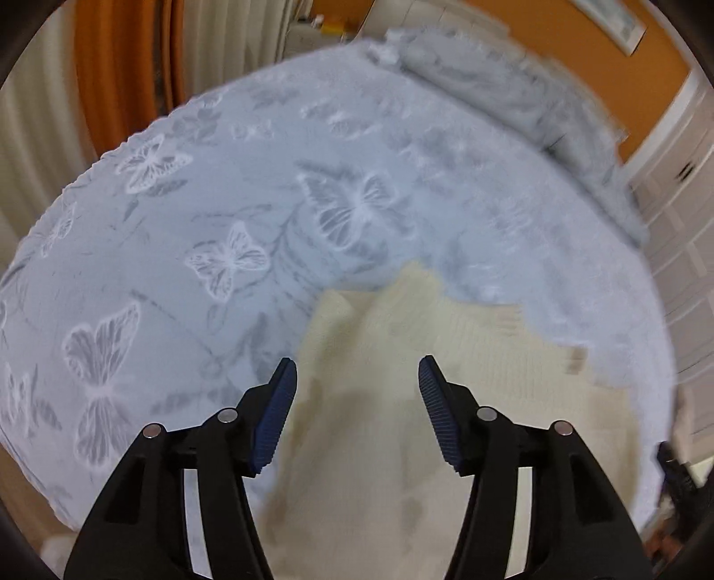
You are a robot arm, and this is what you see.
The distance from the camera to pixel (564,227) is 449 mm.
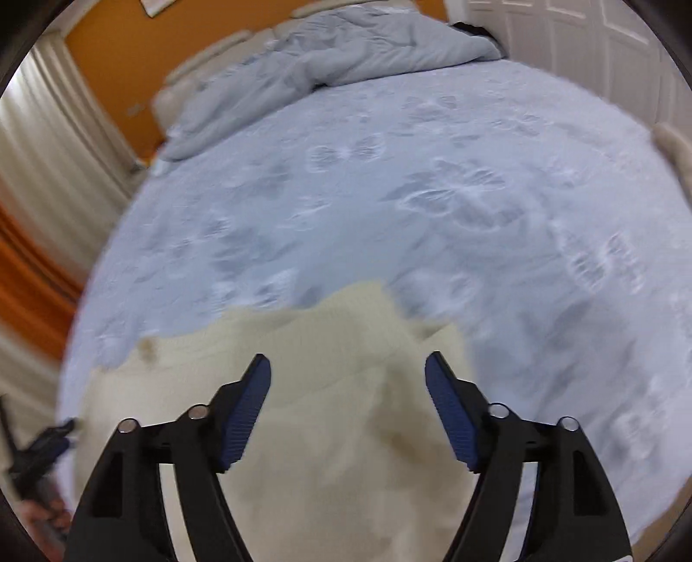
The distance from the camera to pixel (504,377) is 154 mm.
